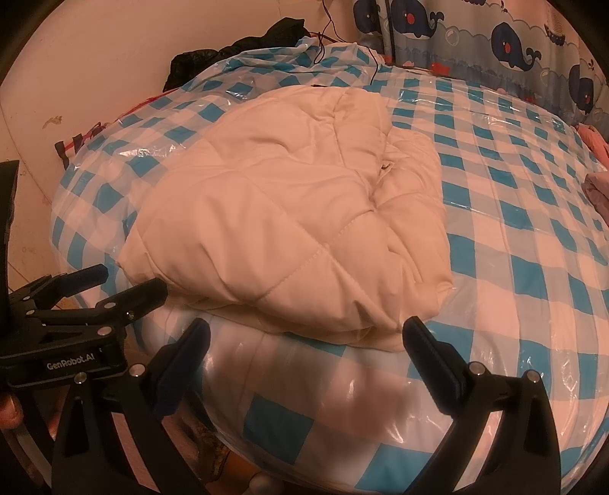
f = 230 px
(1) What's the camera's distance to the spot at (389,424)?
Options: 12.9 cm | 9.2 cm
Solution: 12.9 cm
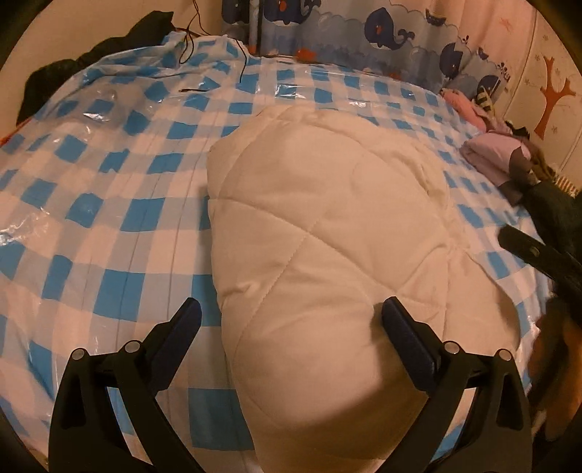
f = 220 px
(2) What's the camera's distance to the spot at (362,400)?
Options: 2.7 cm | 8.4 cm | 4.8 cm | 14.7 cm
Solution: 8.4 cm
